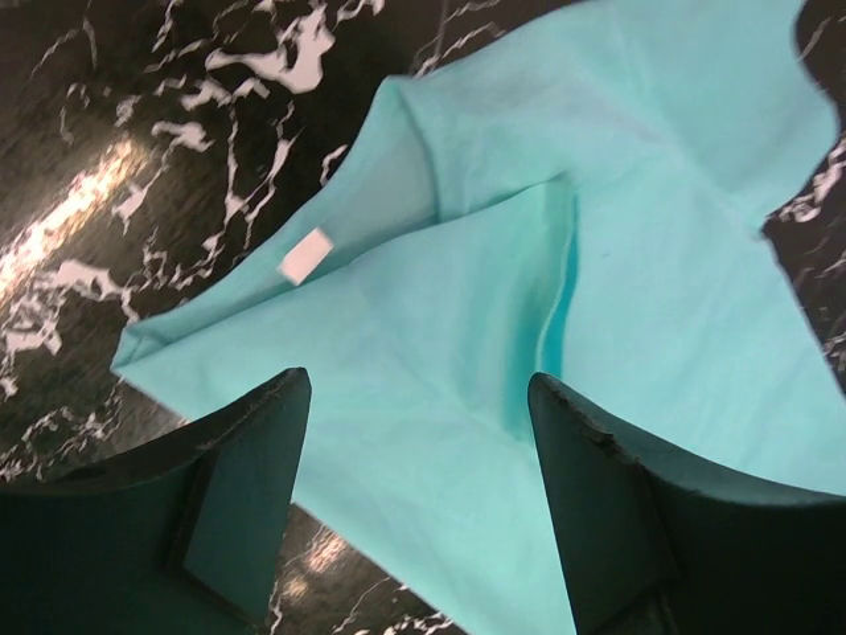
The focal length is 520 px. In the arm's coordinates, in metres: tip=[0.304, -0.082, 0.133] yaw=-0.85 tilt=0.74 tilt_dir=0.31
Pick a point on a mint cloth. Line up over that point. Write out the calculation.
Mint cloth: pixel (547, 204)
Spot straight below the gripper: (337, 312)
Offset right in the image ≈ 0.120 m
Offset up in the image ≈ 0.057 m
Image right, in the arm's axes = (cos(yaw), sin(yaw)) = (cos(-0.85), sin(-0.85)) = (0.660, -0.751)
Image up, in the arm's axes = (-sin(yaw), cos(yaw)) = (0.751, 0.660)
Move = offset right * image right + offset up * image up = 0.120 * (0.660, -0.751) + 0.057 * (0.751, 0.660) = (0.122, -0.052) m
New position = tip + move = (0.304, -0.082) + (0.122, -0.052) = (0.426, -0.134) m
Length of the move = sqrt(0.122^2 + (-0.052)^2) = 0.133 m
Lined up before the move (within 0.02 m)? 0.133 >= 0.02, so no
